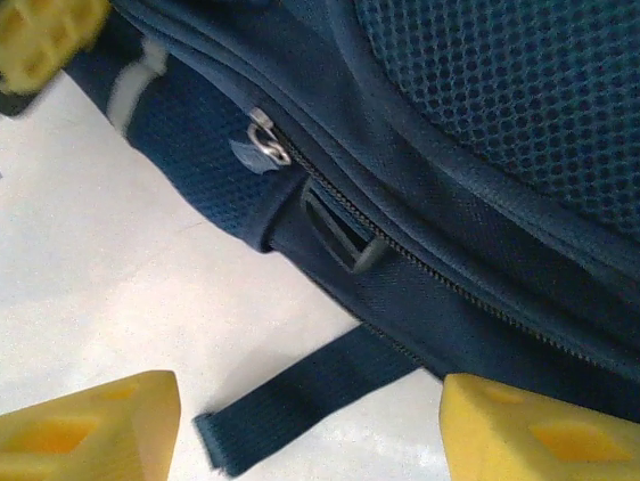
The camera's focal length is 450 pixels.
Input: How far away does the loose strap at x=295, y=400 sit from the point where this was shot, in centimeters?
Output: 18.6 cm
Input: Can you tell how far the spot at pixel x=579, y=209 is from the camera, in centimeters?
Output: 9.7 cm
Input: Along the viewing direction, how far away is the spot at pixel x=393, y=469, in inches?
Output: 6.8 in
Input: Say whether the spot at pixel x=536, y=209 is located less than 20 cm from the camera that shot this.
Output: yep
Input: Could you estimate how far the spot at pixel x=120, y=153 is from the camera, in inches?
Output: 8.7 in
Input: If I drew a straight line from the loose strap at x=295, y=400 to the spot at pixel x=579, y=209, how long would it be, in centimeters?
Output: 13.3 cm
